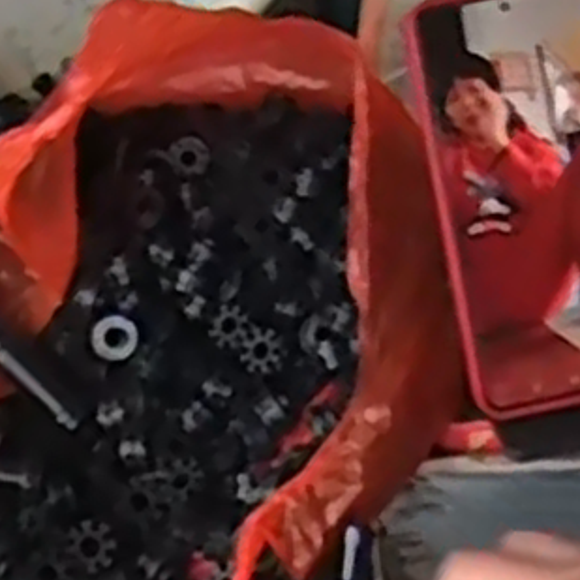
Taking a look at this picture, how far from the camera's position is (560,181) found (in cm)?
48.8

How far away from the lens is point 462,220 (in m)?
0.488

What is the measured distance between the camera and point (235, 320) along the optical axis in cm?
53.8

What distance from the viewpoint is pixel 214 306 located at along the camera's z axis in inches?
21.72

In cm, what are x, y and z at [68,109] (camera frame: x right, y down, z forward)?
(-8.2, -6.6, 46.0)

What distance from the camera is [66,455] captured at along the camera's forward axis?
50.8 cm

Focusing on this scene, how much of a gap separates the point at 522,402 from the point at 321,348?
0.082 m

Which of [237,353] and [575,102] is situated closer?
[575,102]

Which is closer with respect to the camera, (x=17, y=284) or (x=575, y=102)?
(x=575, y=102)

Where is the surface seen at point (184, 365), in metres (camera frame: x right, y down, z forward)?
(-0.044, 0.031, 0.531)

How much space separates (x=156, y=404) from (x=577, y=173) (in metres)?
0.191

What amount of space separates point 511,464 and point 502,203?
0.105 m

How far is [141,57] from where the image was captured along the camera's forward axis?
1.560ft

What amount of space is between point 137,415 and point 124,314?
0.046 meters

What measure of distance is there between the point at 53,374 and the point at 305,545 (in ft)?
0.443

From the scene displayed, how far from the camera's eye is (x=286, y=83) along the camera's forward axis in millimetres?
588

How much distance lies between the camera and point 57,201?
1.718 ft

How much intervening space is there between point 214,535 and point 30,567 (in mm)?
69

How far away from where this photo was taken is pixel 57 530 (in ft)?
1.575

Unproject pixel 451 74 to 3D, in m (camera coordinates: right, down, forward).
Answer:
(0.062, -0.082, 0.480)
